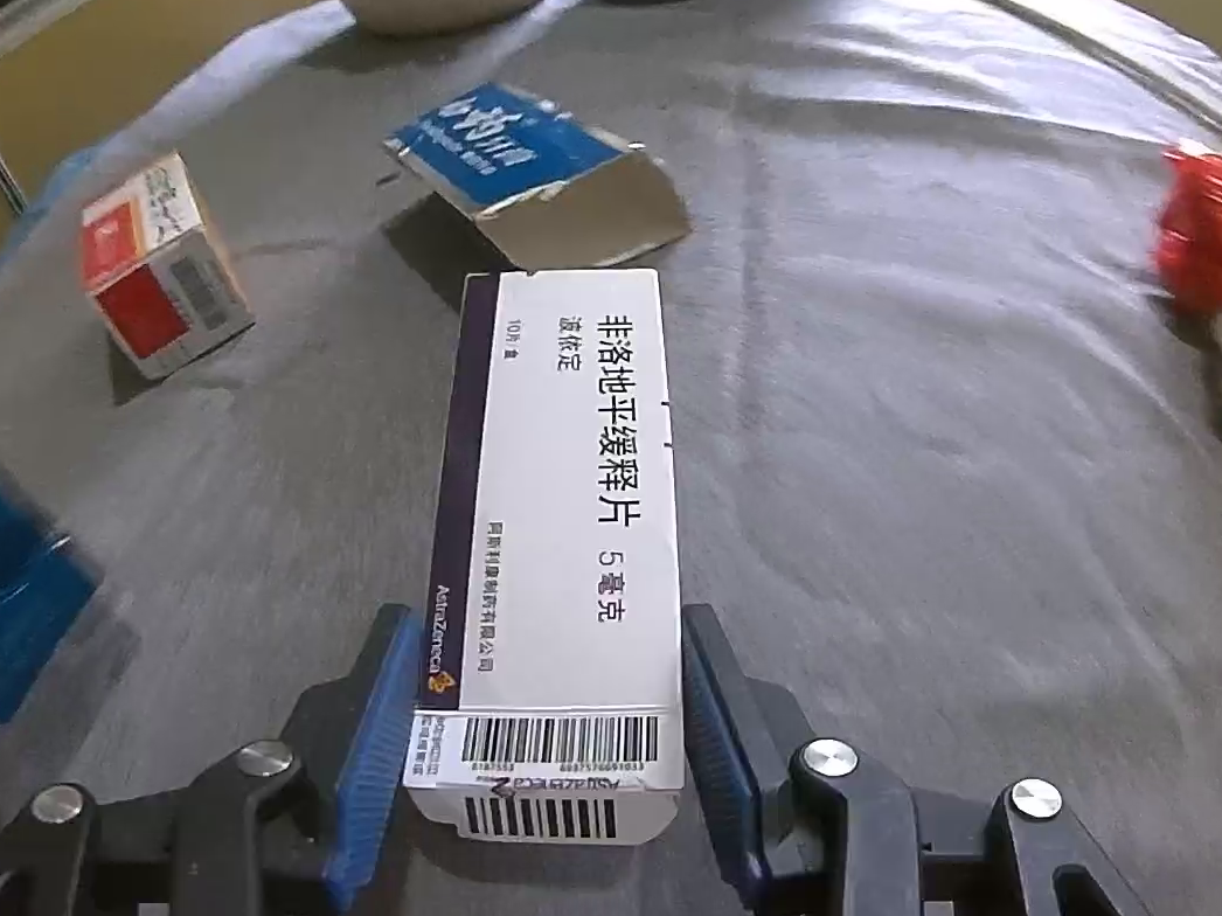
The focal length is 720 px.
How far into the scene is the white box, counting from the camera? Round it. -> 12 centimetres
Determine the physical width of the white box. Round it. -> 4 centimetres
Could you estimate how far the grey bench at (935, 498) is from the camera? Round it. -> 15 centimetres
